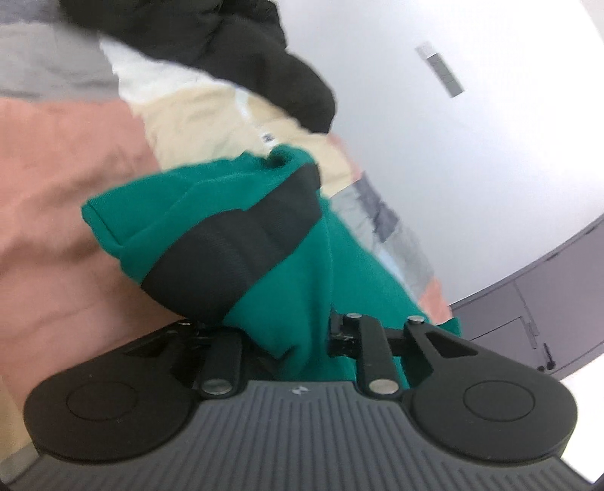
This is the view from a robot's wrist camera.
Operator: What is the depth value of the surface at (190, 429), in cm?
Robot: 4.6 cm
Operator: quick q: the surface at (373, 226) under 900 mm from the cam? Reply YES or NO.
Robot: YES
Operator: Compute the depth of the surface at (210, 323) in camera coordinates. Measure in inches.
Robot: 3.8 in
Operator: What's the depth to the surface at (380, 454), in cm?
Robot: 4.2 cm
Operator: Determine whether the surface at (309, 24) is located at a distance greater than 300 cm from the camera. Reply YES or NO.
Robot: NO
